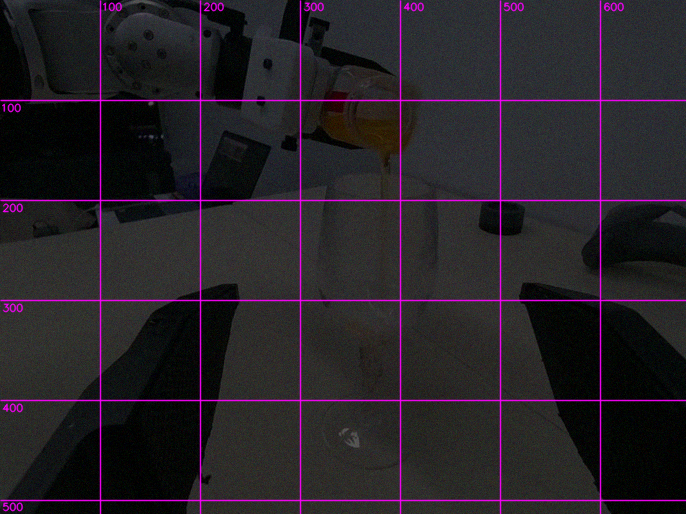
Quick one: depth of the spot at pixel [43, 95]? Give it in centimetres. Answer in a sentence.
The camera sees the spot at pixel [43, 95] at a depth of 25.5 centimetres.
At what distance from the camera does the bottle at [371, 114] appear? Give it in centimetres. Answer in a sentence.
The distance from the camera to the bottle at [371, 114] is 23.4 centimetres.
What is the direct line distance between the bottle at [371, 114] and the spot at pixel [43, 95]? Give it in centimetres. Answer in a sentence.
Taking depth into account, the bottle at [371, 114] and the spot at pixel [43, 95] are 19.8 centimetres apart.
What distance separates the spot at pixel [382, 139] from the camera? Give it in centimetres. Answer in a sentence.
The distance from the camera to the spot at pixel [382, 139] is 23.8 centimetres.
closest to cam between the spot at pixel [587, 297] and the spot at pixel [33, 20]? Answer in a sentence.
The nearer to the camera, of the spot at pixel [587, 297] and the spot at pixel [33, 20], is the spot at pixel [587, 297].
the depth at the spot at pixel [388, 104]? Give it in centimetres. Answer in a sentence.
The camera sees the spot at pixel [388, 104] at a depth of 23.2 centimetres.
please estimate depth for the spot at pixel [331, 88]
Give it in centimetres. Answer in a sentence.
The z-distance from the camera to the spot at pixel [331, 88] is 24.5 centimetres.
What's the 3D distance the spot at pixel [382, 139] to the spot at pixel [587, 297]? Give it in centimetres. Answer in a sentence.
Going straight from the spot at pixel [382, 139] to the spot at pixel [587, 297] covers 17.4 centimetres.
